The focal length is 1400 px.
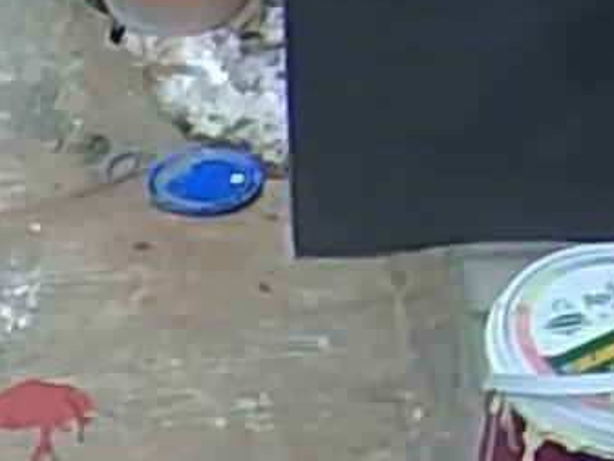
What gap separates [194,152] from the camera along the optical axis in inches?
60.51

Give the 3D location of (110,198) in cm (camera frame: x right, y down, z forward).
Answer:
(-21.1, -3.5, 150.0)

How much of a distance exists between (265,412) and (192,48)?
0.724 m

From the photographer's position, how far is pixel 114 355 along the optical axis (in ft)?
4.189

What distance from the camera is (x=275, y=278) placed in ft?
4.450

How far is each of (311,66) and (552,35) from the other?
0.705 ft

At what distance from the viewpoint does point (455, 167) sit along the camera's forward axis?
136.9 cm

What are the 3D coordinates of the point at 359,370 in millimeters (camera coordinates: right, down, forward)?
(46, 125, 1258)

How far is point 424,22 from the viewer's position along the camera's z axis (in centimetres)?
127.1

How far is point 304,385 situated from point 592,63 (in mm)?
386

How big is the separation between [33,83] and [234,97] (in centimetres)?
24.9

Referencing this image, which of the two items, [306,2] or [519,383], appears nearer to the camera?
[519,383]

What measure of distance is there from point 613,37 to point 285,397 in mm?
426

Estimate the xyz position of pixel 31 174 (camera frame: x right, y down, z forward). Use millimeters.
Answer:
(-302, -62, 1528)

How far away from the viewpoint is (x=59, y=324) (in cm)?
131.6

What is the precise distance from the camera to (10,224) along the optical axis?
1459 millimetres

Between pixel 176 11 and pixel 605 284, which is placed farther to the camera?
pixel 176 11

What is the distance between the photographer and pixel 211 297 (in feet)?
4.384

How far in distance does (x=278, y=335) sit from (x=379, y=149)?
20.4 cm

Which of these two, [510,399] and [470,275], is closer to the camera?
[510,399]

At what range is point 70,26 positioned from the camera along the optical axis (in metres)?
1.747

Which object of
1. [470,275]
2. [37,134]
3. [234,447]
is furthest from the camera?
[37,134]

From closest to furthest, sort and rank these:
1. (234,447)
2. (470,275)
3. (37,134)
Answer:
(234,447), (470,275), (37,134)
